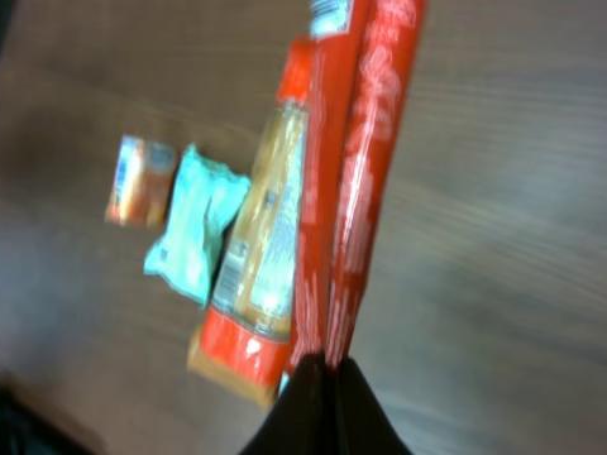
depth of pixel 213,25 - 16.0 inches.
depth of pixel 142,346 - 16.7 inches.
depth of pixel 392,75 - 3.5 inches.
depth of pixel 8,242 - 20.1 inches.
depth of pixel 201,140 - 16.0 inches.
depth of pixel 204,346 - 14.3 inches.
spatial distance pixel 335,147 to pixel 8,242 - 21.9 inches.
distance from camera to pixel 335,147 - 3.5 inches.
